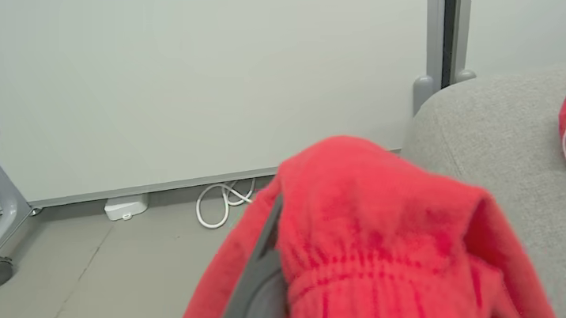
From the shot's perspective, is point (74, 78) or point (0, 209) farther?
point (0, 209)

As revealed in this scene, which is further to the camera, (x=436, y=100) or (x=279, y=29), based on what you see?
(x=279, y=29)

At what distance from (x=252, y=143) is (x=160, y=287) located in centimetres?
33.5

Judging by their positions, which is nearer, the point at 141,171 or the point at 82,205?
the point at 141,171

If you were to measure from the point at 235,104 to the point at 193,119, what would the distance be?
0.316 feet

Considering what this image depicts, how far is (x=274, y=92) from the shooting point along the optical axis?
0.761 metres

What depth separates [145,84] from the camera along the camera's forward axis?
0.765 metres

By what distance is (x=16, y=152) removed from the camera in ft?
2.848

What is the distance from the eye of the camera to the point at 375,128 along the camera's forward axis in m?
0.794

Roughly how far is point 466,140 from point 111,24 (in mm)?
623

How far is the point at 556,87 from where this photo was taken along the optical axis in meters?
0.378

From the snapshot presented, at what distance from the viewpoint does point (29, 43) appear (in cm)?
73.2

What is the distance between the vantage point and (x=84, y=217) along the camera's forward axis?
38.79 inches

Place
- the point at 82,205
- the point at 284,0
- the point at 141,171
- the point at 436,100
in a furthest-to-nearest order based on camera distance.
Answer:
the point at 82,205 > the point at 141,171 > the point at 284,0 > the point at 436,100

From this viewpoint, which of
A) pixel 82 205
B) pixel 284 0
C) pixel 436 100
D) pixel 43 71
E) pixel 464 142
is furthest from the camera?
pixel 82 205

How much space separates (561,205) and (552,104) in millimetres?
146

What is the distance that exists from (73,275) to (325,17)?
0.717 meters

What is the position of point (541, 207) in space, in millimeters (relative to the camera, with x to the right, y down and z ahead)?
(185, 34, 258)

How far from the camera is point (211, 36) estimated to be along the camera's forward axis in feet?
2.322

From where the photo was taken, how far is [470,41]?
2.252 feet

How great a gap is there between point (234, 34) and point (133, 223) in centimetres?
50.1

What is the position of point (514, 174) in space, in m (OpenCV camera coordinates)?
(0.186, 0.012, 0.294)

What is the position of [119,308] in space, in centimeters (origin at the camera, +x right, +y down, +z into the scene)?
(-30.0, 27.4, 72.0)
